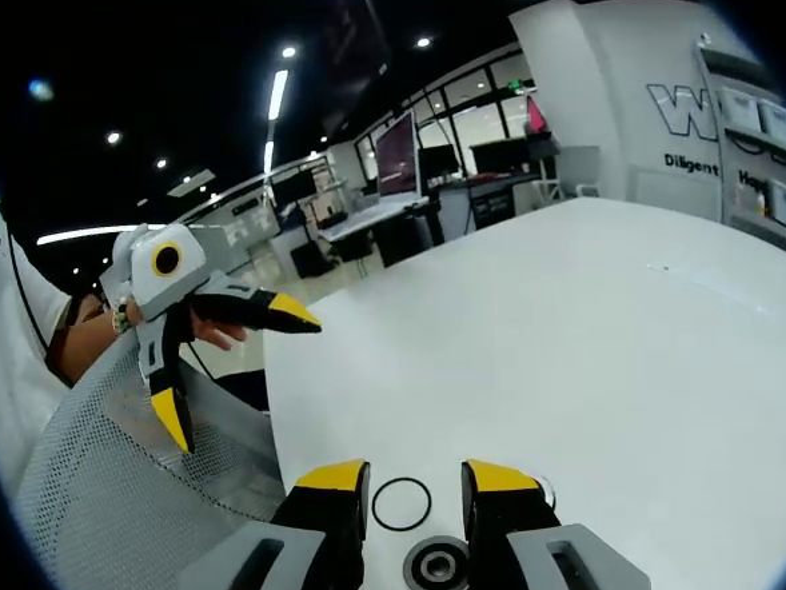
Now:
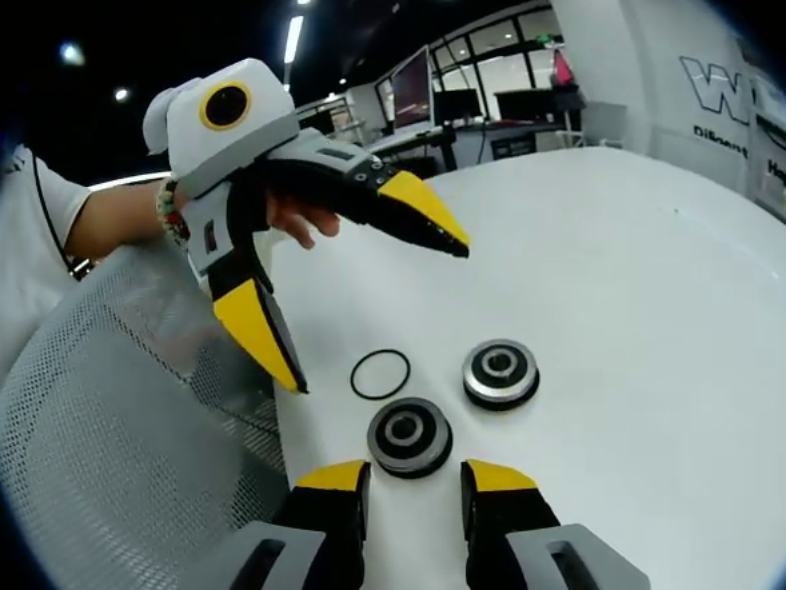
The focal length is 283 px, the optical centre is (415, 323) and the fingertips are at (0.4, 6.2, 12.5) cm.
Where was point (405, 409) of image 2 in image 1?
[437, 548]
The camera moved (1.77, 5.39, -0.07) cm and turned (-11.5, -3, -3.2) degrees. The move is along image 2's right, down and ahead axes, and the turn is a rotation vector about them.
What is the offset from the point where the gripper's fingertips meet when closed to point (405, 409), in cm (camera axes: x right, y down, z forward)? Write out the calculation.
In image 1: (437, 548)
Lens distortion: too large to triangulate
Depth ≈ 14.3 cm
Right of the camera ≈ -0.6 cm
Down from the camera ≈ 4.5 cm
From the fingertips = (right, down, depth) - fingertips = (-0.6, 4.5, 14.3) - (0.4, 6.2, 12.5) = (-1.0, -1.7, 1.8) cm
Between the fingers? no
